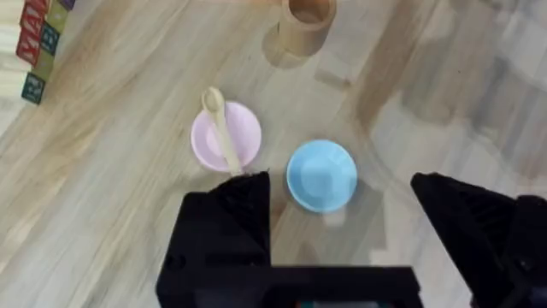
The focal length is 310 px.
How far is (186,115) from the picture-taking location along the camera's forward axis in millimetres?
365

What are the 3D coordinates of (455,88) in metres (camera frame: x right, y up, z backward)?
(0.228, 0.084, -0.384)

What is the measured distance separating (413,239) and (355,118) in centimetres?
15.3

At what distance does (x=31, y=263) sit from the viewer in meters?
0.33

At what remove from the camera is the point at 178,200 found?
0.35m

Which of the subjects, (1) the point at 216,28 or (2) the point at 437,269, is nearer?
(2) the point at 437,269

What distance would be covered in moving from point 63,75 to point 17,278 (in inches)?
8.99

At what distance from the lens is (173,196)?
34.9 centimetres

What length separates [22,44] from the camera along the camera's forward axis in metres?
0.32

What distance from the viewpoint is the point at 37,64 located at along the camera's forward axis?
0.34m

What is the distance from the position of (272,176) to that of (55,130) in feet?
0.83

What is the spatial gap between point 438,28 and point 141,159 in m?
0.40

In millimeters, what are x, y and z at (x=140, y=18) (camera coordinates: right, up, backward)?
(-161, 171, -383)

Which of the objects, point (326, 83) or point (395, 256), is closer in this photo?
point (395, 256)

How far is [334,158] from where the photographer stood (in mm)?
357

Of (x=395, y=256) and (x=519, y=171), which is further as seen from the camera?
(x=519, y=171)

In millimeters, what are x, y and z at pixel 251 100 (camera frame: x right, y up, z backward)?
(-23, 67, -371)

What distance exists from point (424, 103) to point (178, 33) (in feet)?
1.03

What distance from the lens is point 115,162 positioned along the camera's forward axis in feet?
1.16

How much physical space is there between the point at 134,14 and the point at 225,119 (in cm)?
17.8

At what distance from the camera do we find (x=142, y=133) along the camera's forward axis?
36.0 centimetres
